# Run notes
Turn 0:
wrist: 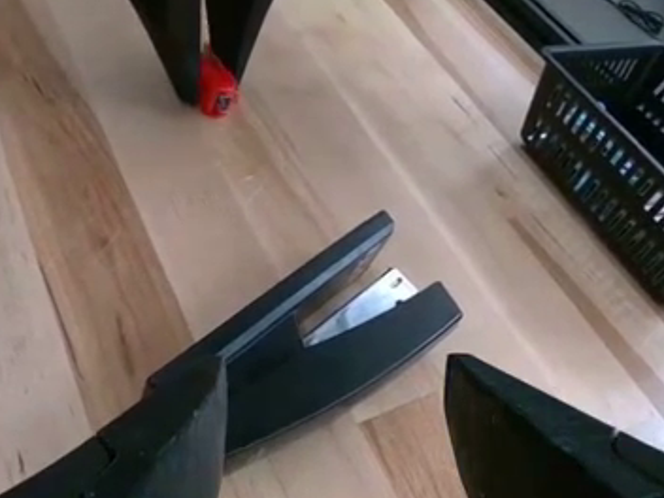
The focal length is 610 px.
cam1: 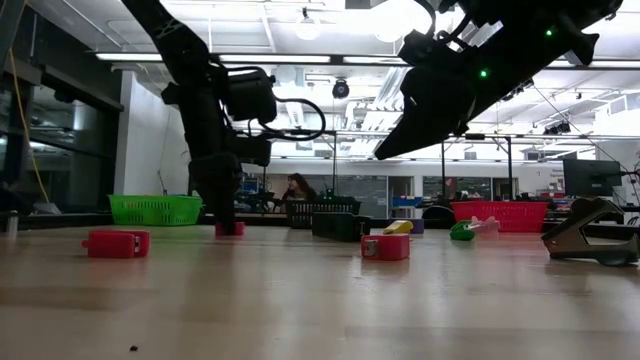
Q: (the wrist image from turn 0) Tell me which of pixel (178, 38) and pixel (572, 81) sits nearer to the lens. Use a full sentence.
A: For pixel (178, 38) versus pixel (572, 81), closer to the camera is pixel (178, 38).
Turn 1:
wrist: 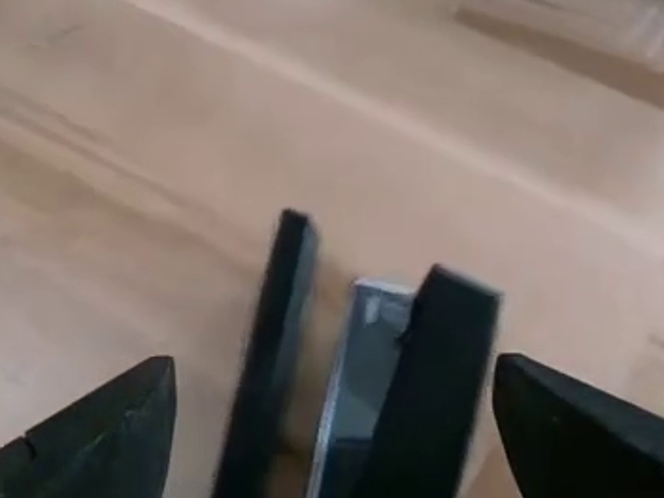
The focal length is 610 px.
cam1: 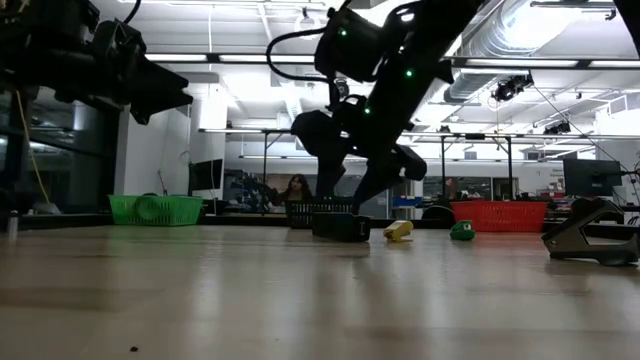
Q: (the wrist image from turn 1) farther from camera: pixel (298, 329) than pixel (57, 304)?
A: nope
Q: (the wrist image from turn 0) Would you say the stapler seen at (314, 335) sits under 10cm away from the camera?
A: nope
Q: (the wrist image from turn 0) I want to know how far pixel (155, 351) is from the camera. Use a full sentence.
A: The distance from the camera to pixel (155, 351) is 21.5cm.
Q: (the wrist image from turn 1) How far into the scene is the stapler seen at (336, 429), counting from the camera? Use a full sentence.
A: The distance between the lens and the stapler seen at (336, 429) is 13.0cm.
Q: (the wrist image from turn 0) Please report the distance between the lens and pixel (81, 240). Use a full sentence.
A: Pixel (81, 240) has a depth from the camera of 23.5cm.
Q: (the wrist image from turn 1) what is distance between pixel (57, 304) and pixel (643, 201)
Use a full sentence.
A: A string stretched from pixel (57, 304) to pixel (643, 201) would measure 16.6cm.
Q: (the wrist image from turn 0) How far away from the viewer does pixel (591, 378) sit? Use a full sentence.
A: Pixel (591, 378) has a depth from the camera of 27.2cm.
